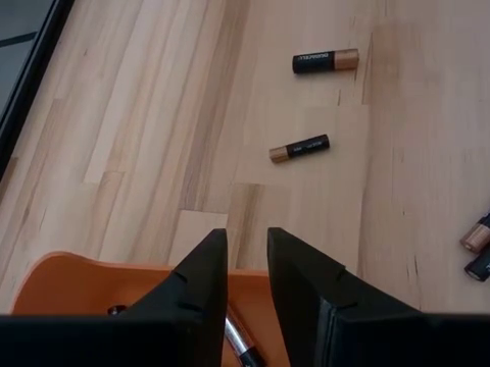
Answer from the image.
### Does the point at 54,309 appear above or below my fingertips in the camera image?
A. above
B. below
B

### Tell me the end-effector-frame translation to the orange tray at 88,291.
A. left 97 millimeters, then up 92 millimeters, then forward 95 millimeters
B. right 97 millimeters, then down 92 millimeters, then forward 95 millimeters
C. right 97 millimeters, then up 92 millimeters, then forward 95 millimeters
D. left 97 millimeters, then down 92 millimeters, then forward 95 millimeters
D

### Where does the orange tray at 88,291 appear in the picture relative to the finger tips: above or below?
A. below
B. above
A

